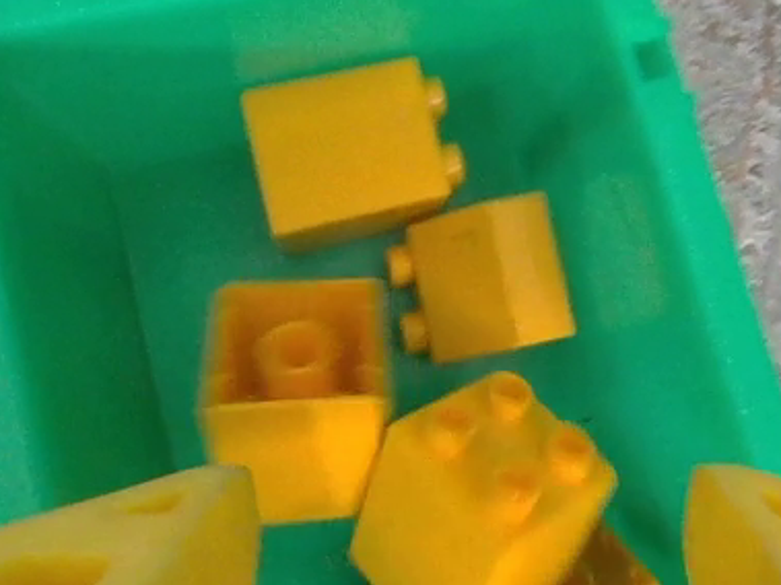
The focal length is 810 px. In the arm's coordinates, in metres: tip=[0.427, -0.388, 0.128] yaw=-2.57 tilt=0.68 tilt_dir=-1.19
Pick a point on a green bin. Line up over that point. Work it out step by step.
Green bin: at (17, 62)
Where the gripper would land: (425, 468)
Error right in the picture ~ -0.069 m
Error up in the picture ~ 0.065 m
Picture right, in the arm's axes = (cos(yaw), sin(yaw)) = (cos(-2.57), sin(-2.57)) = (-0.841, -0.541)
Picture up, in the arm's axes = (-sin(yaw), cos(yaw)) = (0.541, -0.841)
Move = error right * picture right + error up * picture up = -0.069 * (-0.841, -0.541) + 0.065 * (0.541, -0.841) = (0.093, -0.017) m
Target = tip + move = (0.427, -0.388) + (0.093, -0.017) = (0.520, -0.405) m
Distance to move = sqrt(0.093**2 + (-0.017)**2) = 0.095 m
Already lined up (within 0.02 m)? 0.095 >= 0.02, so no
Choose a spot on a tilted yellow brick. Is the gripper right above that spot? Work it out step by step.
Tilted yellow brick: at (481, 515)
Where the gripper would land: (425, 468)
Error right in the picture ~ 0.009 m
Error up in the picture ~ -0.008 m
Picture right, in the arm's axes = (cos(yaw), sin(yaw)) = (cos(-2.57), sin(-2.57)) = (-0.841, -0.541)
Picture up, in the arm's axes = (-sin(yaw), cos(yaw)) = (0.541, -0.841)
Move = error right * picture right + error up * picture up = 0.009 * (-0.841, -0.541) + (-0.008) * (0.541, -0.841) = (-0.012, 0.002) m
Target = tip + move = (0.427, -0.388) + (-0.012, 0.002) = (0.415, -0.386) m
Distance to move = sqrt((-0.012)**2 + 0.002**2) = 0.012 m
Lined up (within 0.02 m)? 0.012 < 0.02, so yes
